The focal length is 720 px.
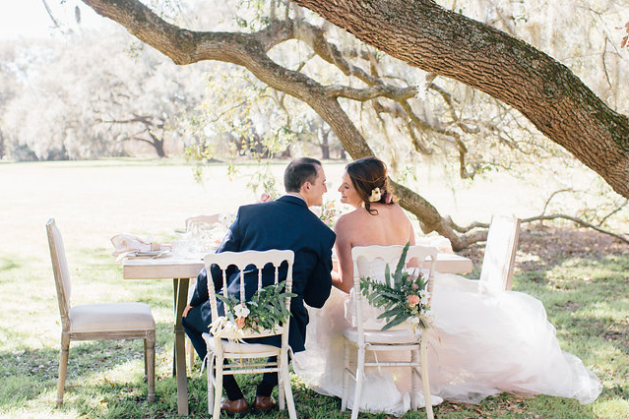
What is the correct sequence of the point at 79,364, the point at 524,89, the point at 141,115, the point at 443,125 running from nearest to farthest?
the point at 524,89
the point at 79,364
the point at 443,125
the point at 141,115

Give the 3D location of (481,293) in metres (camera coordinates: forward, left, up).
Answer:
(4.54, -1.04, -0.52)

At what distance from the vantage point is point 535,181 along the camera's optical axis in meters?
9.96

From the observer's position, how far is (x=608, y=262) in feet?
28.5

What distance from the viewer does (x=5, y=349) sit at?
529 cm

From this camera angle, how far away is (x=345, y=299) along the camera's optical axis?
4.06 metres

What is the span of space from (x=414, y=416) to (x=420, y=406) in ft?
0.49

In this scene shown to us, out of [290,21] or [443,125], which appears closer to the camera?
[290,21]

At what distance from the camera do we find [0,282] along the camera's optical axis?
793cm

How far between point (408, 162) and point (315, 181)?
15.5 feet

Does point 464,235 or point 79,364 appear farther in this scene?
point 464,235

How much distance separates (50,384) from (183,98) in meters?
27.8

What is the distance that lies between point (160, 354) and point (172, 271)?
1.47 m

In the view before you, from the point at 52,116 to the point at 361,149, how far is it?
30.1 m

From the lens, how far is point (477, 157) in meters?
8.96

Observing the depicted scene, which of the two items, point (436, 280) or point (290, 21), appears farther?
point (290, 21)

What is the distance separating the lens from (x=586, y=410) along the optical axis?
3.98 meters

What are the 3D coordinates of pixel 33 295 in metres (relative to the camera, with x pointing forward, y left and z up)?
(7.28, 2.79, -0.85)

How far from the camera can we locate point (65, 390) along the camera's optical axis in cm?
431

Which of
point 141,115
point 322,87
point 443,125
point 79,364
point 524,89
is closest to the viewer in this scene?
point 524,89

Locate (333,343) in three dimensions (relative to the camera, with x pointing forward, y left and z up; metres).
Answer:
(4.28, -0.11, -0.78)

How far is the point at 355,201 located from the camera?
13.4 ft

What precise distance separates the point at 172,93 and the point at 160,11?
2495cm
